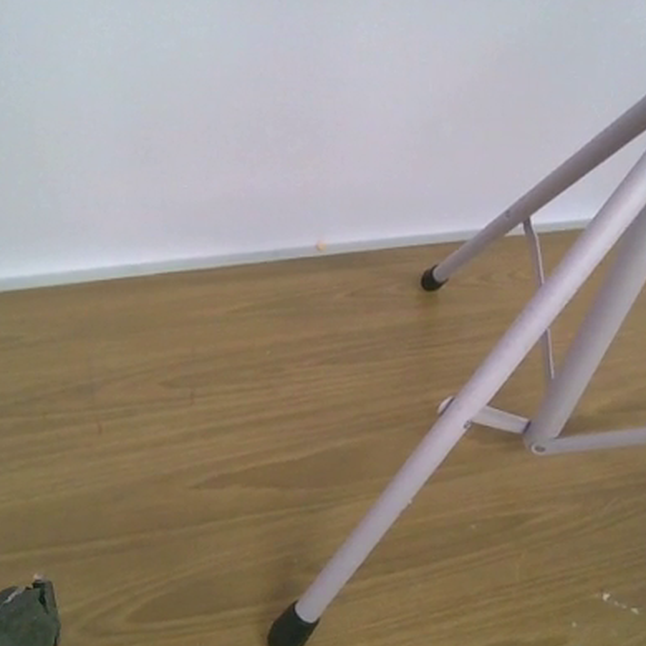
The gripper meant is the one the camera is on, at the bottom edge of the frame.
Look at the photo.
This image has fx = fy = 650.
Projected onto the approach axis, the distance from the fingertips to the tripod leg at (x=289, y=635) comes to 7in.
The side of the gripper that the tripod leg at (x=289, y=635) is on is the left.
